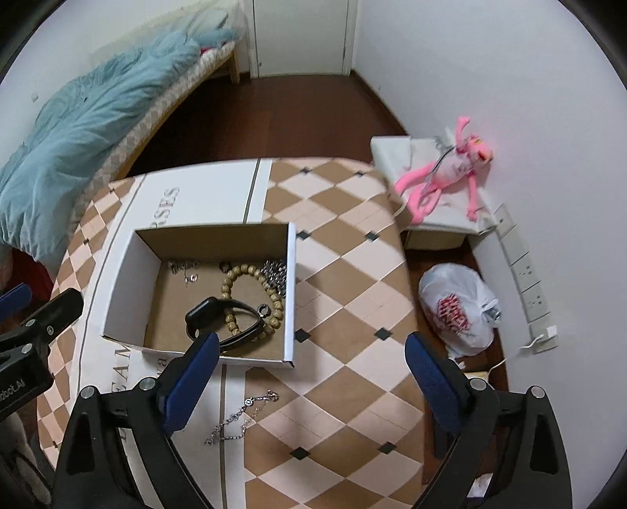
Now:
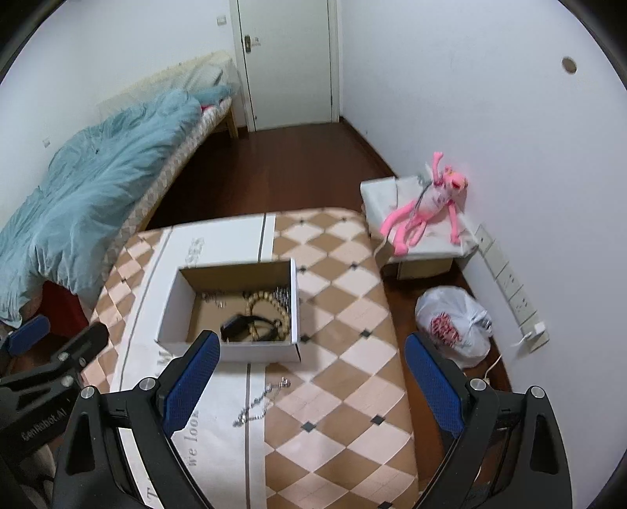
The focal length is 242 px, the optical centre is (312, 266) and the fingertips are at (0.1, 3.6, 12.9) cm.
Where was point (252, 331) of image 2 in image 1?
[229, 320]
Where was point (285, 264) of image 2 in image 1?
[281, 228]
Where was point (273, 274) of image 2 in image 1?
[264, 241]
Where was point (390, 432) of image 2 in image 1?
[399, 462]
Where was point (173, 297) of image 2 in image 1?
[127, 268]
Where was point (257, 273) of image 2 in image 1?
[242, 239]
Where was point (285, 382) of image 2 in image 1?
[271, 395]
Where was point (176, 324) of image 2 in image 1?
[132, 304]
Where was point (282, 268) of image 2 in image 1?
[276, 233]
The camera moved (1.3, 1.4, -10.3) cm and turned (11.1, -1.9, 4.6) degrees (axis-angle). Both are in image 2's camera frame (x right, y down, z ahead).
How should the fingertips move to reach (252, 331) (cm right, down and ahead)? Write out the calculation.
Same point in image 1: (229, 320)
Lens distortion: small
Corrected for the turn = (229, 320) rotated by (-11.1, 1.9, -4.6) degrees = (239, 378)
Shift in y = 378 - 331 = 47 px
Pixels from centre = 378 - 266 = 112 px
Depth = (focal length * move down - pixels from centre * move ahead) / shift = (242 * 1.4 - 112 * (-10.3)) / 47 = (338.8 - (-1153.6)) / 47 = 1492.4 / 47 = 31.8 cm
Right of the camera ~ -8.3 cm
Down from the camera ~ 9.0 cm
Offset = (right, down, depth) - fingertips = (-8.3, 9.0, 31.8) - (0.1, 3.6, 12.9) = (-8.4, 5.4, 18.9) cm
Is that point where the fingertips would close? no
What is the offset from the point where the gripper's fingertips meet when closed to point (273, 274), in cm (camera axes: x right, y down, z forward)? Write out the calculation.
Same point in image 1: (264, 241)
Lens distortion: small
Corrected for the turn = (264, 241) rotated by (-11.1, 1.9, -4.6) degrees = (272, 292)
Shift in y = 292 - 274 = 18 px
Pixels from centre = 292 - 266 = 26 px
Depth = (focal length * move down - pixels from centre * move ahead) / shift = (242 * 1.4 - 26 * (-10.3)) / 18 = (338.8 - (-267.8)) / 18 = 606.6 / 18 = 33.7 cm
Right of the camera = (x - centre x) * depth / focal length = (273 - 312) * 33.7 / 242 = -5.4 cm
Down from the camera = (y - centre y) * depth / focal length = (274 - 266) * 33.7 / 242 = 1.1 cm
Offset = (right, down, depth) - fingertips = (-5.4, 1.1, 33.7) - (0.1, 3.6, 12.9) = (-5.5, -2.5, 20.8) cm
Is that point where the fingertips would close? no
